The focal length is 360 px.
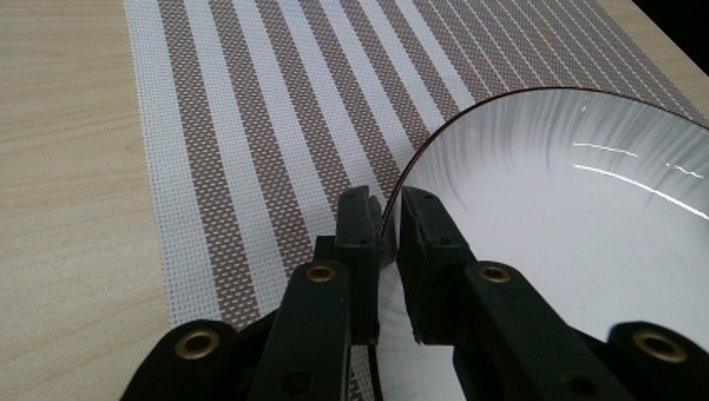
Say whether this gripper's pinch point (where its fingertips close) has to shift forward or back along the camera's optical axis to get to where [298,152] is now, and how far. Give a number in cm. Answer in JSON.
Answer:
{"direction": "forward", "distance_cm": 3.4}

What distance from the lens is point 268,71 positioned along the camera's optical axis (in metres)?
0.165

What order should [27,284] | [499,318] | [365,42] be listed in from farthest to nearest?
[365,42] → [27,284] → [499,318]

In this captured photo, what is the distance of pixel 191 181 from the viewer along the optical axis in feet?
0.436

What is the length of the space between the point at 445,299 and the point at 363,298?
1.7 centimetres

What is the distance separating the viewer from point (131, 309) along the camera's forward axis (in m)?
0.110

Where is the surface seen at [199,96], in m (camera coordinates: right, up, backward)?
(-0.065, 0.044, -0.151)

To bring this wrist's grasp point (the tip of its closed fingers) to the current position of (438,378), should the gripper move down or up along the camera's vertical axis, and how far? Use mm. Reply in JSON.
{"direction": "down", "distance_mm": 40}

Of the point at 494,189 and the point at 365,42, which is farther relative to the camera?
the point at 365,42

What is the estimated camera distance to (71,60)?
0.481 ft

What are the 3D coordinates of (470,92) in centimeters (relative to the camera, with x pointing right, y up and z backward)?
(6.0, 5.6, -18.6)

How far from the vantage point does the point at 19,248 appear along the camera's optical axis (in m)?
0.111

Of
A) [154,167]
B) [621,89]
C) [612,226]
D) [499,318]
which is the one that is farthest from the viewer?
[621,89]

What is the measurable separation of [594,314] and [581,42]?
18.5 cm

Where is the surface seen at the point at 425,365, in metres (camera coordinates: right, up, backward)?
(0.019, -0.044, -0.096)

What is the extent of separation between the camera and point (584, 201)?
6.20 inches

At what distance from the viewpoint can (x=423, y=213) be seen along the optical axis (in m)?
0.087

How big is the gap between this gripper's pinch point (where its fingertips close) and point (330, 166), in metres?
0.045

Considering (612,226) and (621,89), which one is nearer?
(612,226)

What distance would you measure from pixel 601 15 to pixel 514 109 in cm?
18.2

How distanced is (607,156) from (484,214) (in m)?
0.071

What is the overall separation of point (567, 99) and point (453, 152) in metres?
0.059

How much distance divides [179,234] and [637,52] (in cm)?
29.6

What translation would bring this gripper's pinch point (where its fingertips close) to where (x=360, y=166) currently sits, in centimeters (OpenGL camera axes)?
(-0.7, 2.2, -3.8)

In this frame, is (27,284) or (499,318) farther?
(27,284)

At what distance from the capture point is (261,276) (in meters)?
0.122

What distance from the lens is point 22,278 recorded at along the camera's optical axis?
0.108 meters
